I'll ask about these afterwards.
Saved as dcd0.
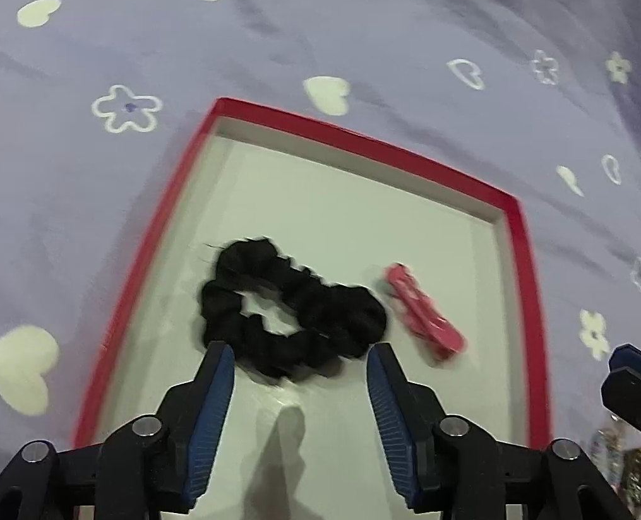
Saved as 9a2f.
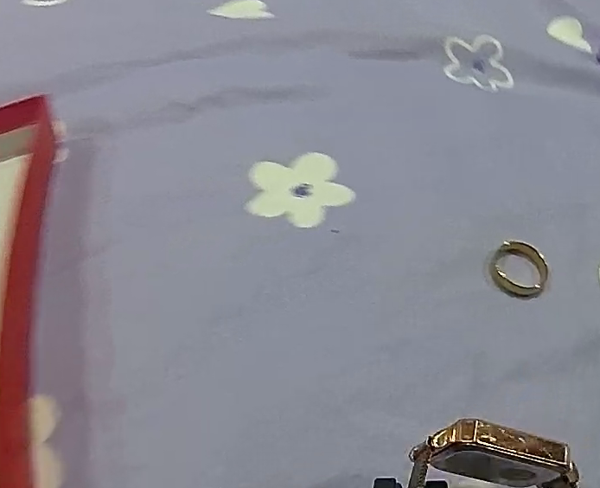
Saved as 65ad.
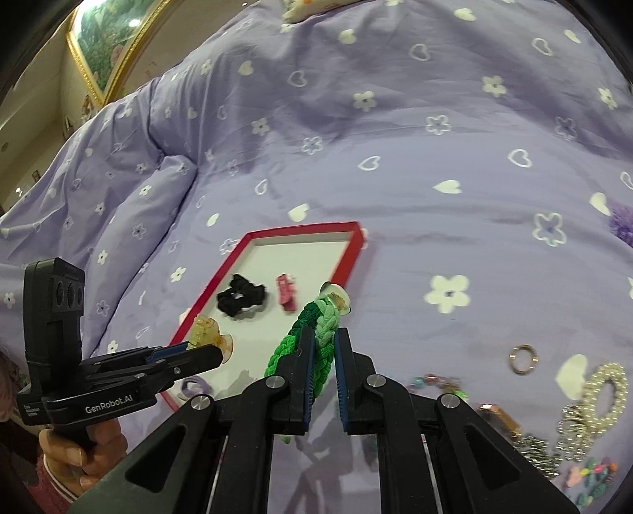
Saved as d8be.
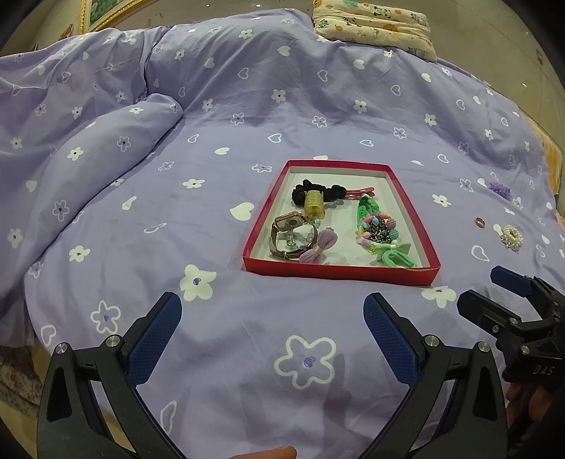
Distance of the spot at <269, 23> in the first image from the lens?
260 millimeters from the camera.
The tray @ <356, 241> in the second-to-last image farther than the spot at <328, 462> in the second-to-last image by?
132 millimeters, approximately.
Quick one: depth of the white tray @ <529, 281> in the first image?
That's 215 millimeters.
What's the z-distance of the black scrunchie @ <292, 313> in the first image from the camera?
About 179 millimeters from the camera.
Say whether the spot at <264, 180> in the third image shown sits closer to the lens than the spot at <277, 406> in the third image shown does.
no
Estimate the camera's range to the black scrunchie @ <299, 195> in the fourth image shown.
Approximately 328 millimeters.
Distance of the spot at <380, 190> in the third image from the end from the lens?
Maybe 218 millimeters.
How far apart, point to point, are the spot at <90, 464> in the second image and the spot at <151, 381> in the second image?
roughly 33 millimeters
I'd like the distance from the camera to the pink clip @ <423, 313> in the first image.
Roughly 196 millimeters from the viewpoint.
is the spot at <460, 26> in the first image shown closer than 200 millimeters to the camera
no
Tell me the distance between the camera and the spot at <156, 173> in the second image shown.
Looks like 223 millimeters.
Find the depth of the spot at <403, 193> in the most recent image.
Maybe 295 millimeters.
